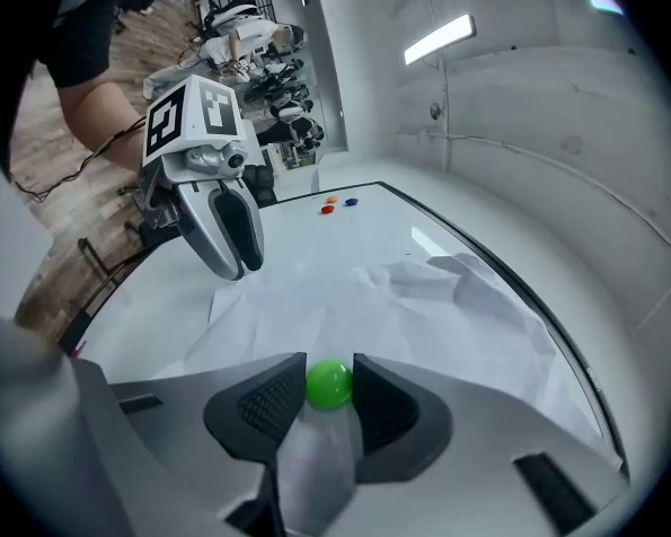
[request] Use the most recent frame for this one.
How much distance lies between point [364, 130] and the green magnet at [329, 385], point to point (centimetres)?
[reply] 386.1 cm
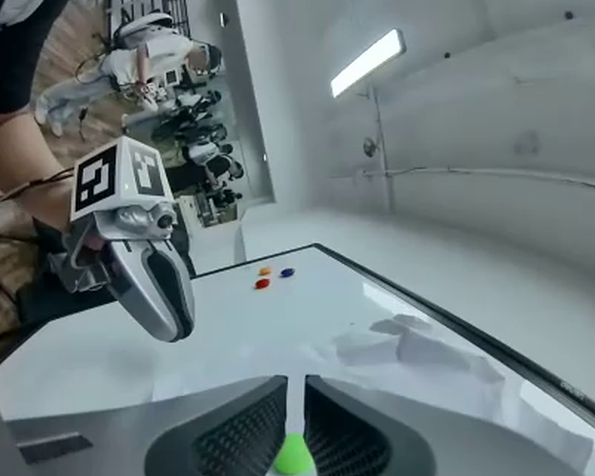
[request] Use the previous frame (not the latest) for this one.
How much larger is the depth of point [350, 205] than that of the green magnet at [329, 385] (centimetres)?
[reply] 26.6 cm
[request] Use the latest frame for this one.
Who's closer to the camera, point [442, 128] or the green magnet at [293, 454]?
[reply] the green magnet at [293, 454]
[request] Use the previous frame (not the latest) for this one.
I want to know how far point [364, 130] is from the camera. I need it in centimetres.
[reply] 276.1 cm
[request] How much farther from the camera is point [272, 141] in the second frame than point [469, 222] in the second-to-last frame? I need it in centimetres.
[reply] 267.7 cm
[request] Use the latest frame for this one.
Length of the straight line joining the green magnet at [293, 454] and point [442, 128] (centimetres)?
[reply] 227.1 cm
